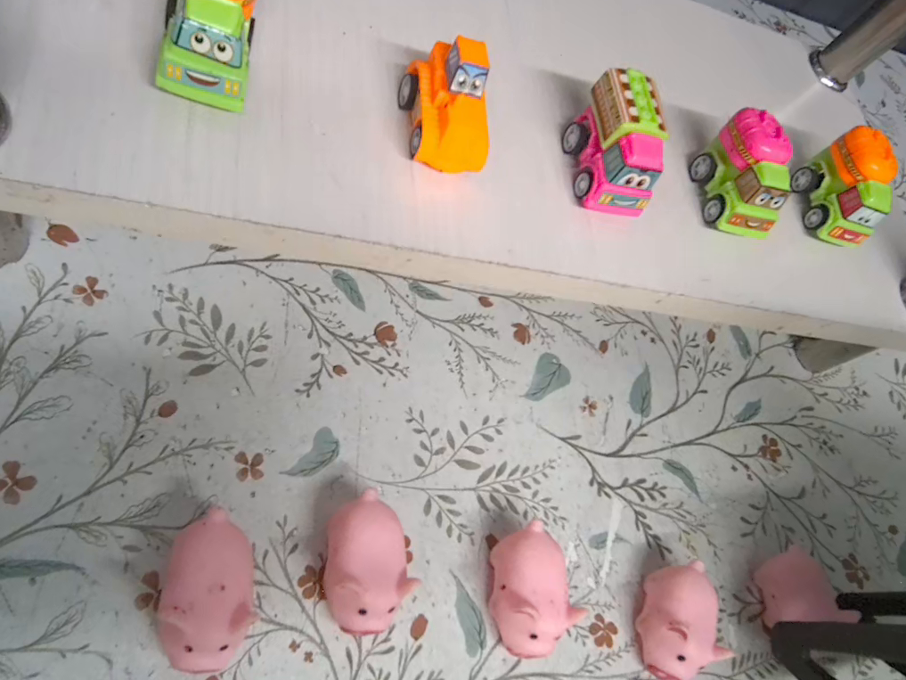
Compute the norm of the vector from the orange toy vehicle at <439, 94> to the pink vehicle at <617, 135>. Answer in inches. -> 3.1 in.
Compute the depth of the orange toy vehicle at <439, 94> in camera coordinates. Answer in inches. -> 8.9 in.
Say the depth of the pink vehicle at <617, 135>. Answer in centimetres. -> 24.7 cm.
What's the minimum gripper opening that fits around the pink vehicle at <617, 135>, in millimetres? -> 42 mm.
